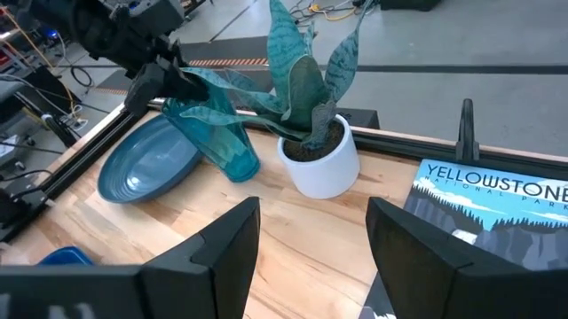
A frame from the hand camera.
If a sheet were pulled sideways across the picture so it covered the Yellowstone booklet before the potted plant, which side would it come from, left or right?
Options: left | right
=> right
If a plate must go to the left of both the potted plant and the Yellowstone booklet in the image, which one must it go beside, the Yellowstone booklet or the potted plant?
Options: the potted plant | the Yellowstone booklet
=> the potted plant
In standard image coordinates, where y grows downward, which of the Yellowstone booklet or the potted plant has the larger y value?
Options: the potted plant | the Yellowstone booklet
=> the Yellowstone booklet
